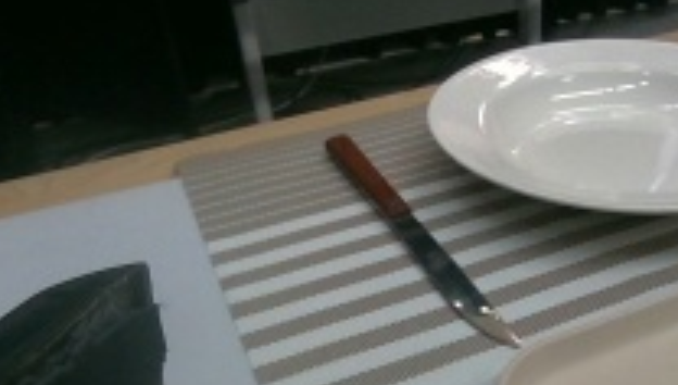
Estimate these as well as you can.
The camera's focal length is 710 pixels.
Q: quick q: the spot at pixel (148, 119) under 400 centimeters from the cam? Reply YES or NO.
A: YES
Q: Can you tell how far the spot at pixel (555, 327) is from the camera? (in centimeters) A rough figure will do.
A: roughly 28 centimeters
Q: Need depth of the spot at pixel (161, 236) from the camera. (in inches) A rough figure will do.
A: roughly 15 inches
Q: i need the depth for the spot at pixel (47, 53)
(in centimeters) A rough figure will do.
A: roughly 181 centimeters
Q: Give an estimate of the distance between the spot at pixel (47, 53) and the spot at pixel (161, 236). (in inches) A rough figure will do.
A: roughly 62 inches
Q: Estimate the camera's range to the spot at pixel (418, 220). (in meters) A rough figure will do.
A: roughly 0.36 meters
